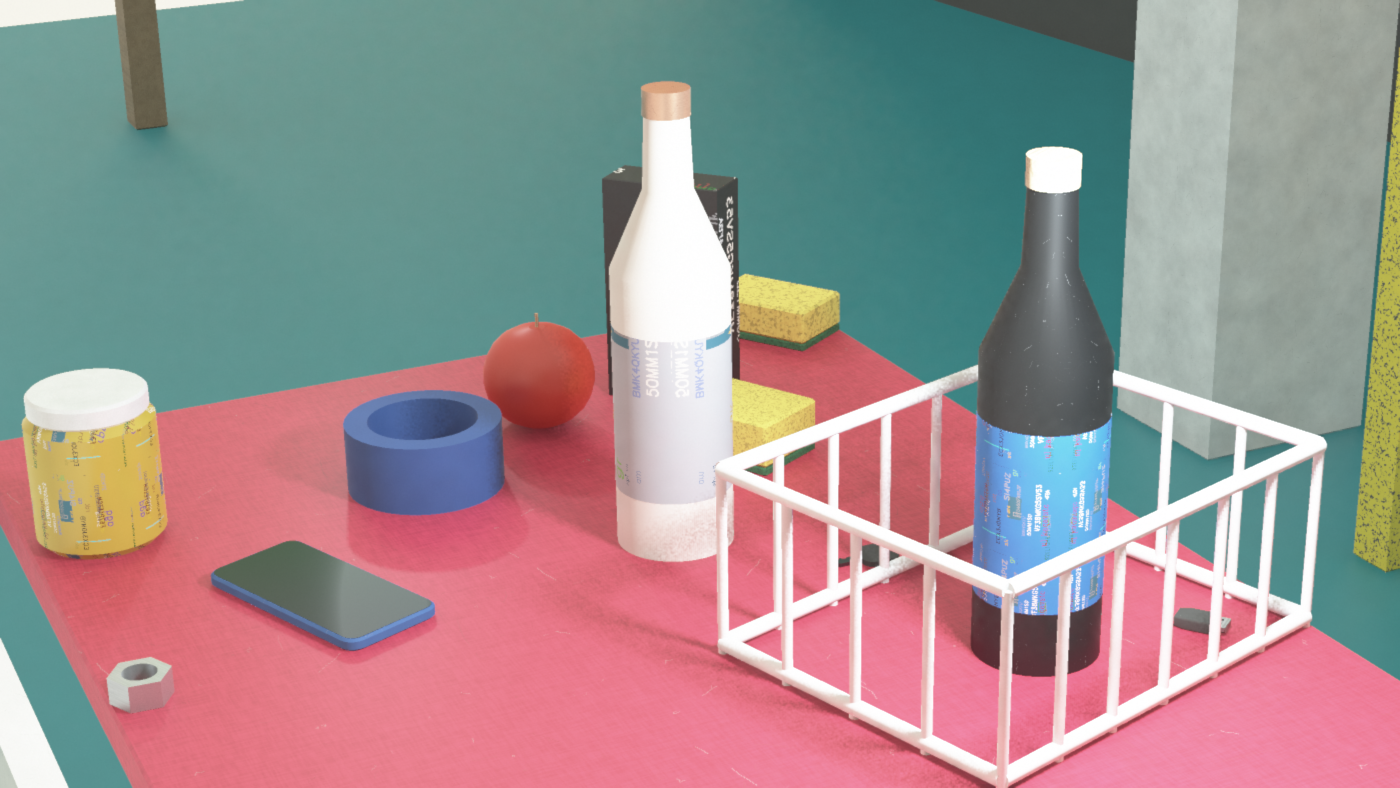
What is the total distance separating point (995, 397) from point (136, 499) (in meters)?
0.57

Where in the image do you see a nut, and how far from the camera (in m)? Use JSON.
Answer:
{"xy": [140, 685], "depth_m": 1.358}

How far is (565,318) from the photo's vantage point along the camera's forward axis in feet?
12.37

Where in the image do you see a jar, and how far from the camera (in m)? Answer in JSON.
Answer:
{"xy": [94, 463], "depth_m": 1.524}

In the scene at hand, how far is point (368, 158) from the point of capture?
4647mm

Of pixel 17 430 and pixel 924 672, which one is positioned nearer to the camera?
pixel 924 672

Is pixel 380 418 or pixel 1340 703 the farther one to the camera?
pixel 380 418

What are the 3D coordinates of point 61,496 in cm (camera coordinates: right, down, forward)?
(-40.8, 6.5, 153.3)

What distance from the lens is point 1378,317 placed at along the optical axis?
2806 millimetres

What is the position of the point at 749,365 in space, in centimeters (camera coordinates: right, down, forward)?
(3.8, -2.2, 186.1)

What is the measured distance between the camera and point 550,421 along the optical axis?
1724 mm

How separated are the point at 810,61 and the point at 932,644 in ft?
13.56

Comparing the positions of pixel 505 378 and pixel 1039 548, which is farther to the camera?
pixel 505 378

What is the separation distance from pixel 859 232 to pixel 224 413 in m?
2.47

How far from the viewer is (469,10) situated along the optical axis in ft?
19.24

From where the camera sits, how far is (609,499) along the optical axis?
5.342 ft

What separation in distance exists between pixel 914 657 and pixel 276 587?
1.311 feet

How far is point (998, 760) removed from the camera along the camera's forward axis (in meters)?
1.26

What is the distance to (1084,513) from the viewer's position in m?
1.35
